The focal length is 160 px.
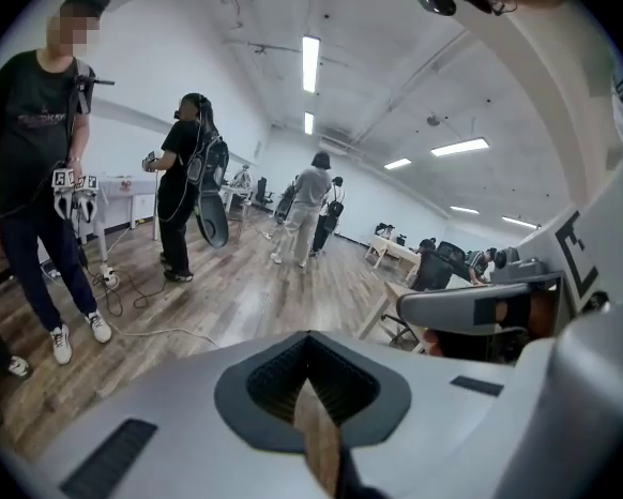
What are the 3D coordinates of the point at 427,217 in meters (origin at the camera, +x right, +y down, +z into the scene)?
(4.483, -1.224, 5.380)

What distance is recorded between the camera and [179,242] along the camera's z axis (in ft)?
3.615

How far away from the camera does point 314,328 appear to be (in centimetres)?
137.0

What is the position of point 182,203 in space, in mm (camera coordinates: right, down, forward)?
(-952, -342, 965)

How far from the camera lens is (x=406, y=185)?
4.893 meters

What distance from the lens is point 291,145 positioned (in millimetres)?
4758

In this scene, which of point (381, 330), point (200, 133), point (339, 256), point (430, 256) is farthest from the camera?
point (339, 256)

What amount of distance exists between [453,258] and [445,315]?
1.637m

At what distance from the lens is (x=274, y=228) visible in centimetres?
388.9

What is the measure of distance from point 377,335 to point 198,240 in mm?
2569

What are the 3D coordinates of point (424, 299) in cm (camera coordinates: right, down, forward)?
(8.1, 3.5, 9.9)

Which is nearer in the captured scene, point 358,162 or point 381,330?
point 381,330

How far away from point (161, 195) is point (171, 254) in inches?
19.36

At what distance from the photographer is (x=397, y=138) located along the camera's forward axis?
3429 mm

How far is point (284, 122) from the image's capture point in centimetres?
411.0

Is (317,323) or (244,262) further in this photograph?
(244,262)

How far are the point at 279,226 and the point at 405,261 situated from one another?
11.699ft

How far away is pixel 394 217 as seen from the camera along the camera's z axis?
548.8cm

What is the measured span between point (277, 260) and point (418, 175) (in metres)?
5.563

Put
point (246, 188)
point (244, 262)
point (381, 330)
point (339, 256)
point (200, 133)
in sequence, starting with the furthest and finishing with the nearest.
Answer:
point (339, 256) → point (246, 188) → point (244, 262) → point (381, 330) → point (200, 133)

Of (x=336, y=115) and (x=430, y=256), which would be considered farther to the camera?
(x=336, y=115)

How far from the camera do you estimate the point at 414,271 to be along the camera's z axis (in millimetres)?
3861

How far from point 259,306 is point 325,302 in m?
0.792
